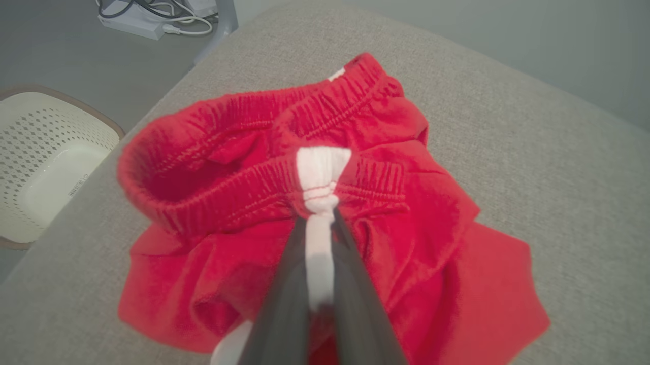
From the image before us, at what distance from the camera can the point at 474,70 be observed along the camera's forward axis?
242 millimetres

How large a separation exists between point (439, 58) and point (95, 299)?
32.2cm

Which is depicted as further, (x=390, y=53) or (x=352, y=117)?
(x=390, y=53)

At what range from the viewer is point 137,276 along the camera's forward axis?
0.370 ft

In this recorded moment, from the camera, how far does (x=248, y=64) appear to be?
0.218 meters

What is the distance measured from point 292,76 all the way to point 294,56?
3.1 centimetres

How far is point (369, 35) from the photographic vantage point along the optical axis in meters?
0.257

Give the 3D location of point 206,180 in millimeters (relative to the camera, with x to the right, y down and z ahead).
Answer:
(-56, 2, 120)

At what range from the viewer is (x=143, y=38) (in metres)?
0.770

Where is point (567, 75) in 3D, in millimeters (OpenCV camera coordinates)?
(431, -181, 427)

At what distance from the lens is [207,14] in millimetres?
799

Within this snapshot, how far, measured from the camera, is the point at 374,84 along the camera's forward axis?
0.124 m

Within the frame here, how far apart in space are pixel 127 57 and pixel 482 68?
0.932 meters

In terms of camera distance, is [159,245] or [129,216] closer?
[159,245]

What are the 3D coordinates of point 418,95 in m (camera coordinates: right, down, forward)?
(0.078, -0.068, 0.211)

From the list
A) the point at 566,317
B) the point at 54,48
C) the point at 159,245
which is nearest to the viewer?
the point at 159,245

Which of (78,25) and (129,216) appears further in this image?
(78,25)

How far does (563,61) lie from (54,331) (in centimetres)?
68.6

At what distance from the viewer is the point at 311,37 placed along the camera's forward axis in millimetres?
247

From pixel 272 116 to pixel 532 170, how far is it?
189mm

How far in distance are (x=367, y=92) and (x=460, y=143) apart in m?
0.104

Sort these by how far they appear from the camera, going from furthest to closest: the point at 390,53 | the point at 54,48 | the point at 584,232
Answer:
the point at 54,48
the point at 390,53
the point at 584,232

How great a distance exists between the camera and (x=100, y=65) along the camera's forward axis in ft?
2.356
